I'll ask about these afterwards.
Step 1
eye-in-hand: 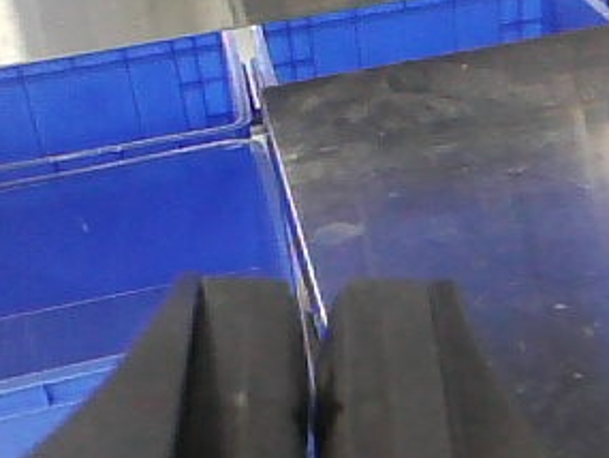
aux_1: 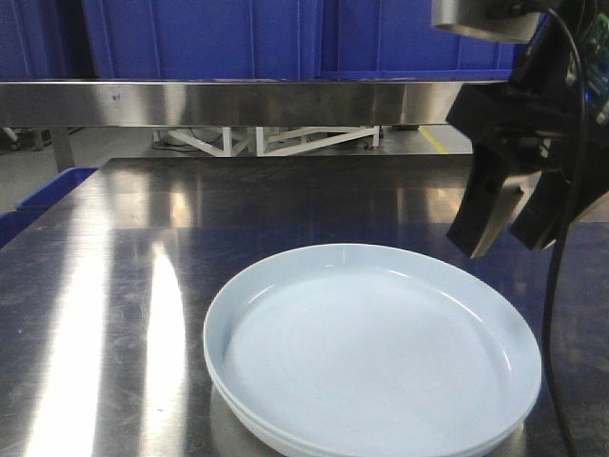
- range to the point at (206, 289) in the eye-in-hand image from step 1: 5 inches
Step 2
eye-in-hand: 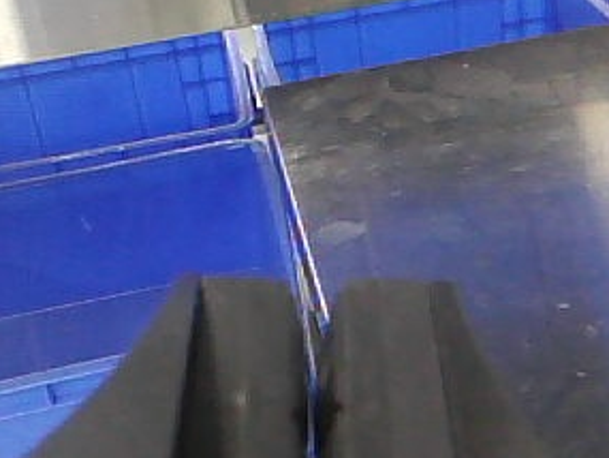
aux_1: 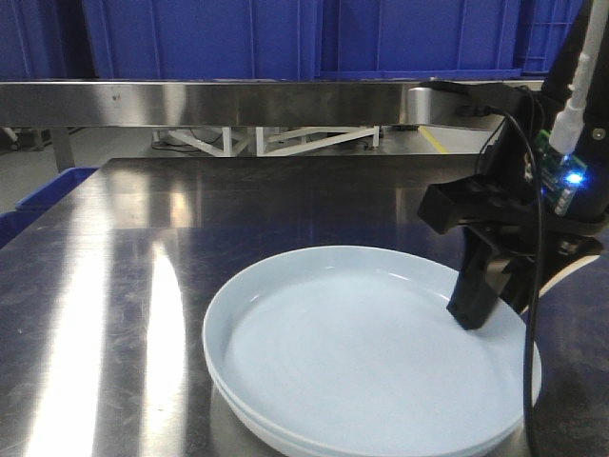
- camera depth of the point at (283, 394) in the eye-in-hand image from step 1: 4 inches
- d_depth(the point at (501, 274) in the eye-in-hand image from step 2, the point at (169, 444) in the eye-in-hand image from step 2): 15 inches
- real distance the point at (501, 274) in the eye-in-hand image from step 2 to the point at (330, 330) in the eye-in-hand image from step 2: 14 inches
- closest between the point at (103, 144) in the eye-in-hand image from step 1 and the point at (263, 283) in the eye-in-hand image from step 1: the point at (263, 283) in the eye-in-hand image from step 1
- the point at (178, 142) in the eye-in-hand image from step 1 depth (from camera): 44 inches
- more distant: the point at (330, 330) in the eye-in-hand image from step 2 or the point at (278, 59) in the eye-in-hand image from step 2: the point at (278, 59) in the eye-in-hand image from step 2
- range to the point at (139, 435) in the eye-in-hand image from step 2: 3 inches
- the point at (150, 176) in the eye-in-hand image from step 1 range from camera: 44 inches
